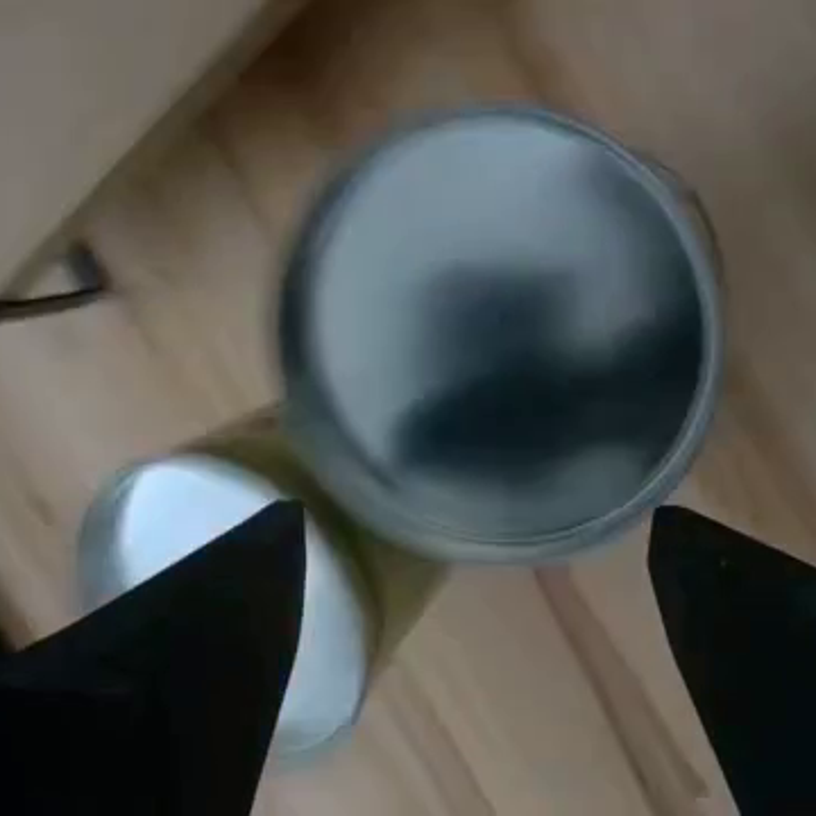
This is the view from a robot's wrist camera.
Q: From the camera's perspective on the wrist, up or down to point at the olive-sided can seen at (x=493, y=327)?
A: up
